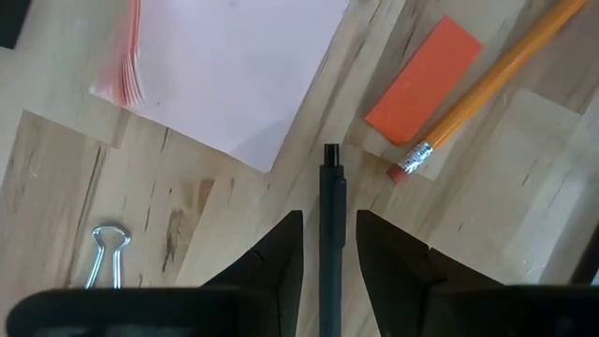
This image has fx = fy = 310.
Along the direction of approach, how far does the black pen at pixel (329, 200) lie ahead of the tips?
20 mm.
